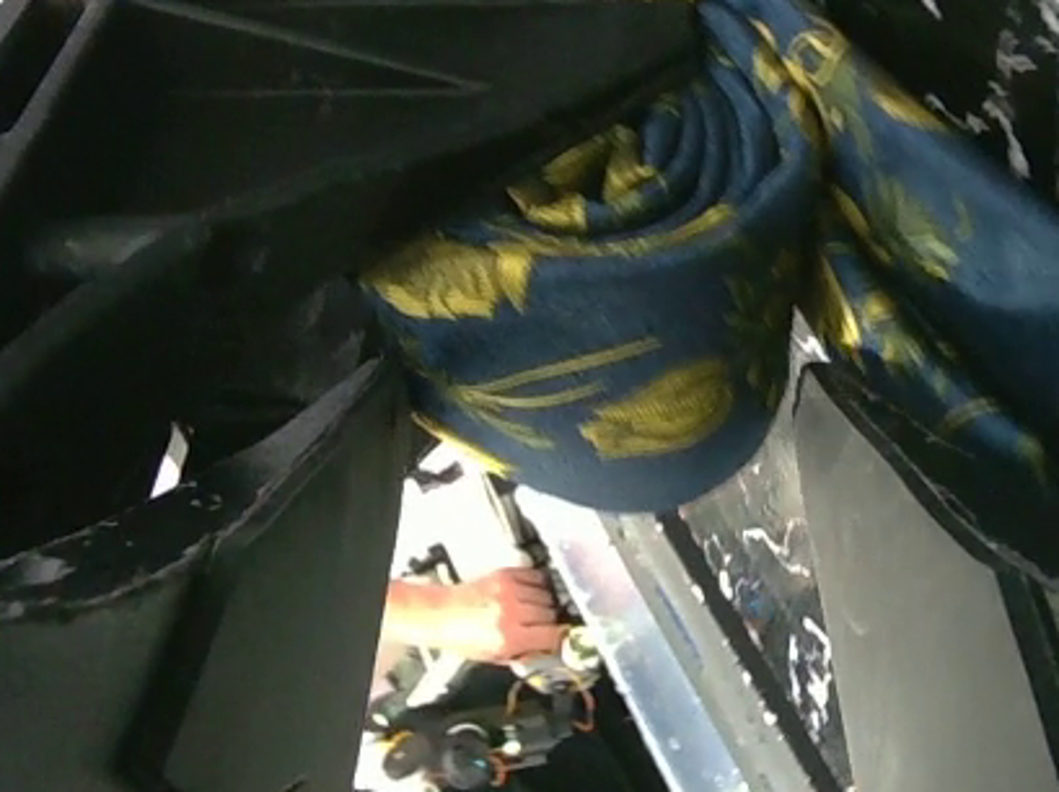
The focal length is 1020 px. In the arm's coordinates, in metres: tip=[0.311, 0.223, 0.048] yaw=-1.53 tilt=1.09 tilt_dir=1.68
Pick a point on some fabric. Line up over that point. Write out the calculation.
Fabric: at (589, 332)
Spot straight below the gripper: (840, 266)
Offset right in the picture ≈ 0.007 m (as if seen from straight overhead; perspective puts the point's pixel left of the landing spot)
Offset up in the picture ≈ 0.026 m (as if seen from straight overhead; perspective puts the point's pixel below the landing spot)
Picture right, in the arm's axes = (cos(yaw), sin(yaw)) = (cos(-1.53), sin(-1.53)) = (0.041, -0.999)
Picture up, in the arm's axes = (-sin(yaw), cos(yaw)) = (0.999, 0.041)
Move = offset right × picture right + offset up × picture up = 0.007 × (0.041, -0.999) + 0.026 × (0.999, 0.041) = (0.026, -0.006) m
Target = tip + move = (0.311, 0.223) + (0.026, -0.006) = (0.337, 0.217) m
Distance to move = √(0.026² + (-0.006)²) = 0.027 m
Lined up already (within 0.02 m)? 0.027 ≥ 0.02, so no
